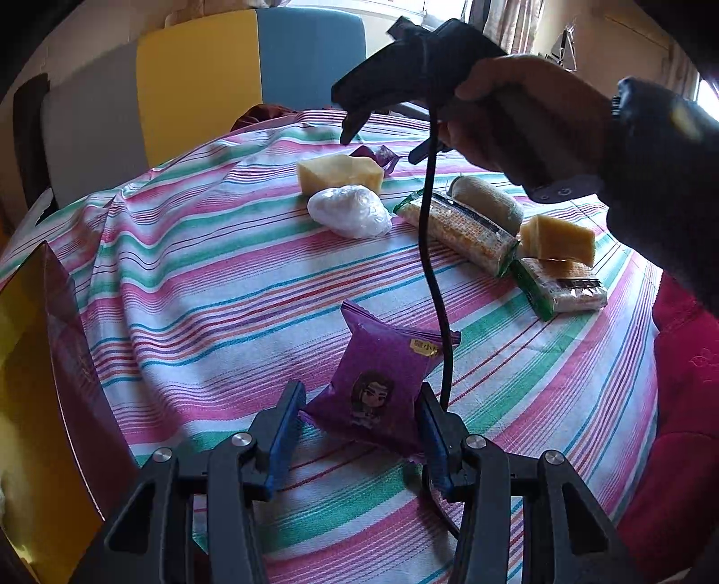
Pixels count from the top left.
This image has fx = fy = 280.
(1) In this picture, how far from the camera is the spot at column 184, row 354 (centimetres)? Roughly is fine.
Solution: About 13 cm
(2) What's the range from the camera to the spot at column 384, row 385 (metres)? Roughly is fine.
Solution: About 0.10 m
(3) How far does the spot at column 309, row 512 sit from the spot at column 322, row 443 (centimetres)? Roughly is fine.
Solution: About 3 cm
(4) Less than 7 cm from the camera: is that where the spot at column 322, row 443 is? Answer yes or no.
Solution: No
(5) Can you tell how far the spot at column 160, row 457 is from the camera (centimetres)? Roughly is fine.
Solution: About 6 cm
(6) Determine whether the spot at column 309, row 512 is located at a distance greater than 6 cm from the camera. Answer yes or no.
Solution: Yes
